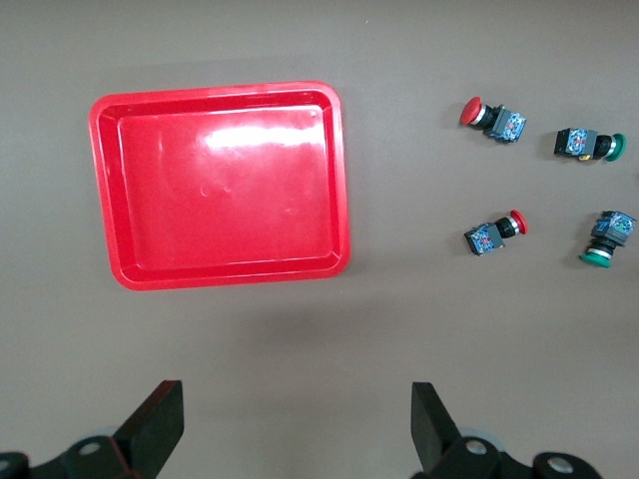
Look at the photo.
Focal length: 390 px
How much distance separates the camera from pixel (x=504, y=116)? Judging by eye, pixel (x=504, y=116) is 51.1 centimetres from the camera.
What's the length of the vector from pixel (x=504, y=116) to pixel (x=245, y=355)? The vector from pixel (x=504, y=116) to pixel (x=245, y=355) has a length of 50.0 centimetres.
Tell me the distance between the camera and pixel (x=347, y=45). From where the picture was taken, pixel (x=347, y=45) is about 52.0 centimetres away.
